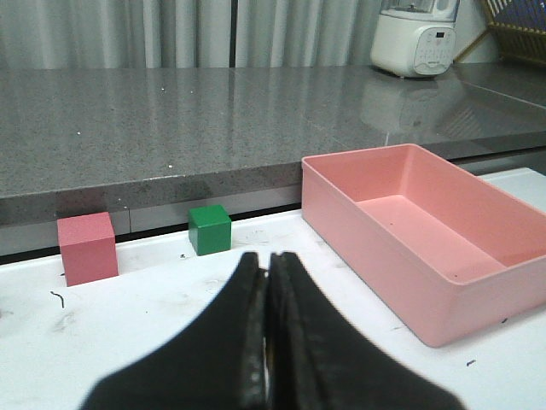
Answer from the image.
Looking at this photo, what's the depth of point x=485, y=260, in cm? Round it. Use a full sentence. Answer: From where the picture was taken, point x=485, y=260 is about 63 cm away.
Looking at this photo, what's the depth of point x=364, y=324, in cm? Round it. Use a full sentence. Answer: From where the picture was taken, point x=364, y=324 is about 49 cm away.
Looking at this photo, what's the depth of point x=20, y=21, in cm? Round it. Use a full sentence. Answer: From where the picture was taken, point x=20, y=21 is about 98 cm away.
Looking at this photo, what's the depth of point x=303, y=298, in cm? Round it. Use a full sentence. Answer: From where the picture was taken, point x=303, y=298 is about 9 cm away.
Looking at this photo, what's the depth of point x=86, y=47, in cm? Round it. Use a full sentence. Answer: From where the picture was taken, point x=86, y=47 is about 106 cm away.
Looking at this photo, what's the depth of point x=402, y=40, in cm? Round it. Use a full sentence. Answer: From where the picture was taken, point x=402, y=40 is about 121 cm away.
